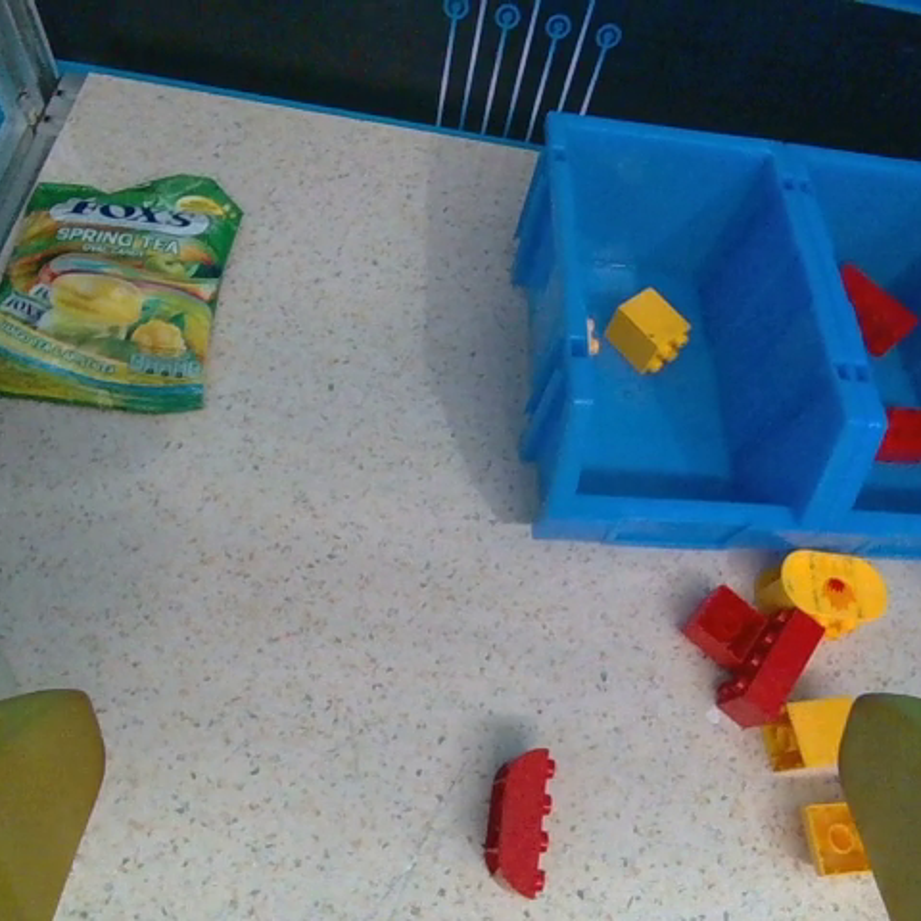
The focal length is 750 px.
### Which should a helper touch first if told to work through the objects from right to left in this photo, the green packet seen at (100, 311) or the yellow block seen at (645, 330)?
the yellow block

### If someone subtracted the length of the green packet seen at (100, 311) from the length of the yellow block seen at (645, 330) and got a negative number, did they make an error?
no

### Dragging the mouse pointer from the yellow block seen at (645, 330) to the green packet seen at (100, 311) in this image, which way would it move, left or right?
left

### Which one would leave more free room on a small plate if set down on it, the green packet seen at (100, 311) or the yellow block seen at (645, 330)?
the yellow block

